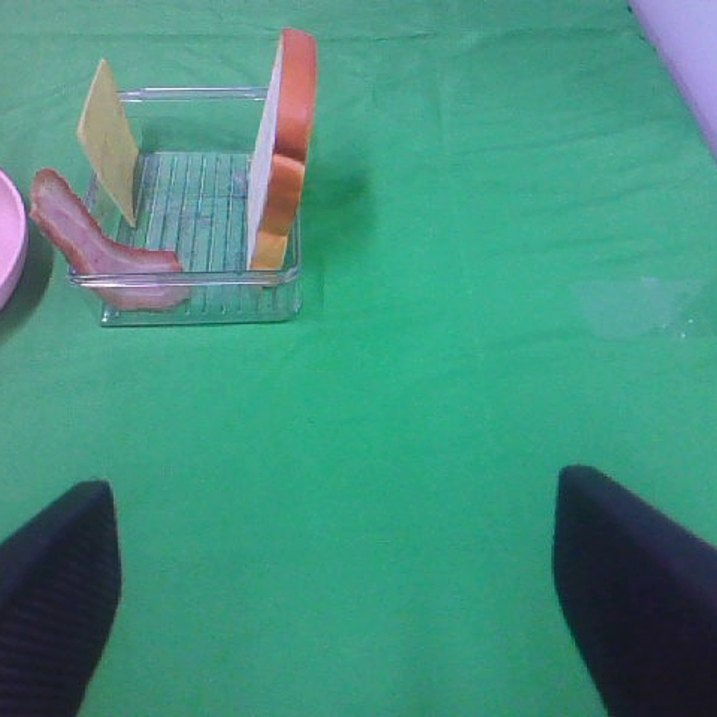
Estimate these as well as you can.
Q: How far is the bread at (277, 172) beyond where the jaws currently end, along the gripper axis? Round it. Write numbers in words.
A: thirty-two centimetres
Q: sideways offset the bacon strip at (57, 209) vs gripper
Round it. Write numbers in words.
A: fourteen centimetres to the left
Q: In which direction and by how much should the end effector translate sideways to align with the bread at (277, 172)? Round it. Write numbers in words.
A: two centimetres to the left
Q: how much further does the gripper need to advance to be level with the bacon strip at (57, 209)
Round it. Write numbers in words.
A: thirty-two centimetres
